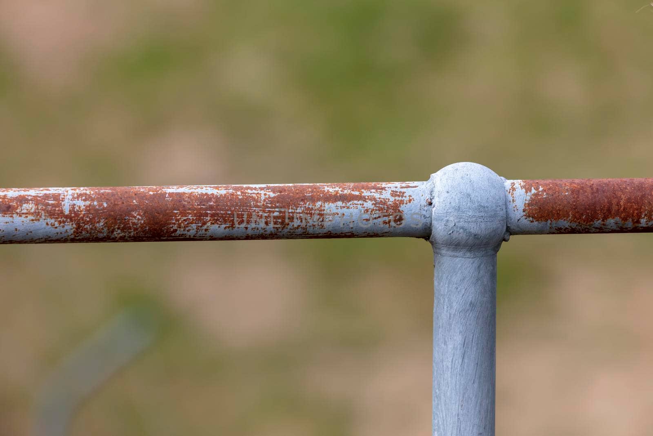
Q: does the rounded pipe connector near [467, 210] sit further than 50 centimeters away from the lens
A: yes
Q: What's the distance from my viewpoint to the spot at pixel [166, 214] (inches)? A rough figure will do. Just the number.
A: 27
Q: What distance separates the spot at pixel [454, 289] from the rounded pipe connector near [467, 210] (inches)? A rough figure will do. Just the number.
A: 3
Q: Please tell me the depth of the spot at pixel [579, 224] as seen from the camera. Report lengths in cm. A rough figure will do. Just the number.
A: 70
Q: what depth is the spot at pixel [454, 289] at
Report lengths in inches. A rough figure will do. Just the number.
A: 28
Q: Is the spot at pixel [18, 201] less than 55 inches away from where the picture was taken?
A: yes
